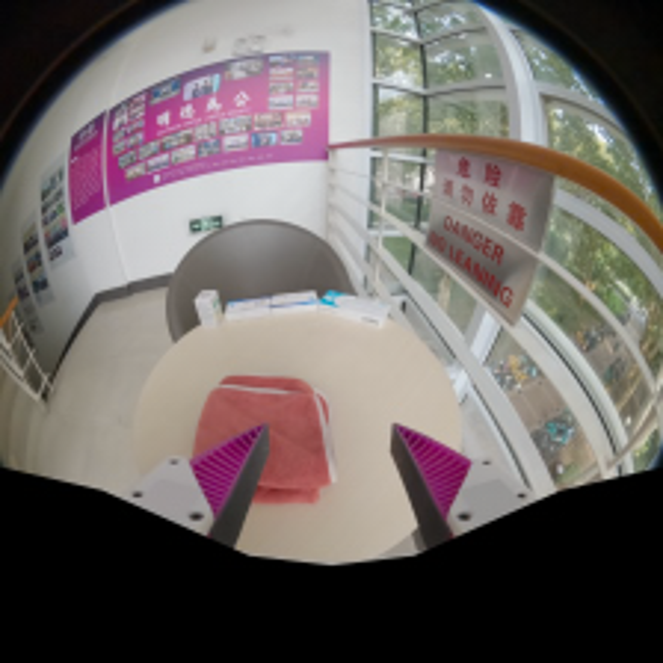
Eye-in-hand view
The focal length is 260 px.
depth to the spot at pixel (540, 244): 0.32m.
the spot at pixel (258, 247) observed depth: 1.12m.
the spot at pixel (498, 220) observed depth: 0.41m.
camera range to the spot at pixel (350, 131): 1.73m.
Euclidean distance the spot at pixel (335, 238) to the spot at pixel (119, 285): 2.41m.
